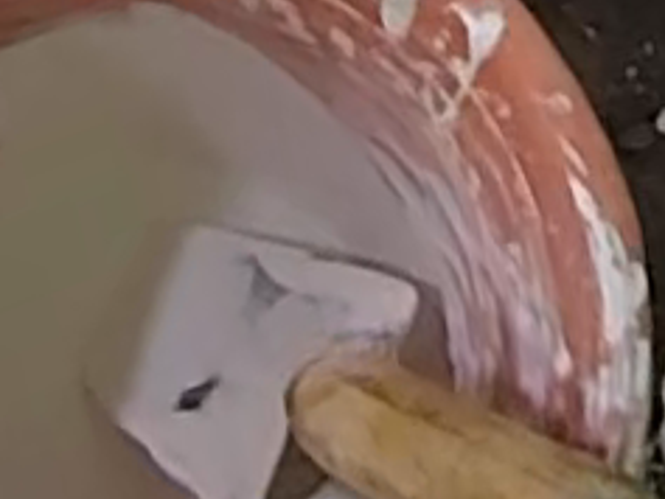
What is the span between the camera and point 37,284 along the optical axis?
59.3 cm

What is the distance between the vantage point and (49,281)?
594mm

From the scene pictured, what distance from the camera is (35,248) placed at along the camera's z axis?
1.942ft

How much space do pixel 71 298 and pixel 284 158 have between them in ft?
0.302

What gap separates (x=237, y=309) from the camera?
22.07 inches

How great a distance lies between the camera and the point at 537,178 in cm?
42.8

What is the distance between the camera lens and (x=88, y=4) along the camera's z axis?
523 mm

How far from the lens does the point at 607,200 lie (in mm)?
406

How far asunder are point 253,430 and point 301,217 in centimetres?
10.2

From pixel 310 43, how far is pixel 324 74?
0.042ft

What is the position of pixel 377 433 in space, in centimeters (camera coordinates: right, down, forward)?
(1.1, 4.6, 41.1)

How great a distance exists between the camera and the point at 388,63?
1.549ft

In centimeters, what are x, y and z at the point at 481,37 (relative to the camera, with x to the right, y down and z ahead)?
(3.8, -5.4, 42.0)

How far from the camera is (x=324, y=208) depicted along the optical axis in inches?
23.70

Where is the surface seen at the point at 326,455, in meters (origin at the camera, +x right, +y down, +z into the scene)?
(-0.001, 0.053, 0.431)
